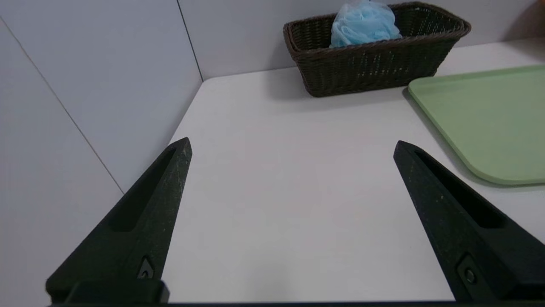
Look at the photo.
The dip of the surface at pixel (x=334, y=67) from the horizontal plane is 67°.
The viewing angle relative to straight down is 52°.
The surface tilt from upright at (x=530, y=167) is 89°.
